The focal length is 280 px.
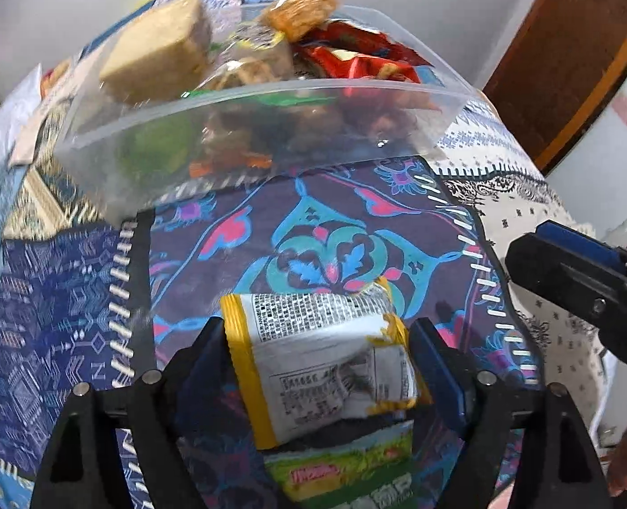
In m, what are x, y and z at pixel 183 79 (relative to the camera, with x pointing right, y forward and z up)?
(-0.070, 0.112, 0.091)

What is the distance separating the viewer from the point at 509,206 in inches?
6.78

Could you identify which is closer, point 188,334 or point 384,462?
point 384,462

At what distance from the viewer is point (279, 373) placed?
0.312 feet

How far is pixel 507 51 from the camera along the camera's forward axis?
1.17m

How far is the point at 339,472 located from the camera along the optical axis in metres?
0.08

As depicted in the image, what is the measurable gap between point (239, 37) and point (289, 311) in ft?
0.50

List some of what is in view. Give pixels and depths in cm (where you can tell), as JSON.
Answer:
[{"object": "tan cake block", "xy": [159, 53], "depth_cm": 9.3}, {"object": "green snack packet", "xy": [352, 479], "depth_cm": 7.8}, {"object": "clear plastic box", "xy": [249, 138]}, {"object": "wooden door", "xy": [558, 62]}, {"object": "crispy snack", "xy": [302, 2]}]

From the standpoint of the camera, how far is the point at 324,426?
0.305ft

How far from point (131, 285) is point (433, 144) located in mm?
232

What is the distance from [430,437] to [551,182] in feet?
4.19

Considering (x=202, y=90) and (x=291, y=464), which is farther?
(x=202, y=90)

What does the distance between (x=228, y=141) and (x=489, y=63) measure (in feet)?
7.43

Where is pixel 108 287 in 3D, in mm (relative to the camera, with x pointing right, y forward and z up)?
(-111, 118, -19)

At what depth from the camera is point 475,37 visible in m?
1.16

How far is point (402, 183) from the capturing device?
17.7 cm

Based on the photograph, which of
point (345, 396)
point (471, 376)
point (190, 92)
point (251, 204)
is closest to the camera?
point (471, 376)

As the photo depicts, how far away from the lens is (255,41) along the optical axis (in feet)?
0.39
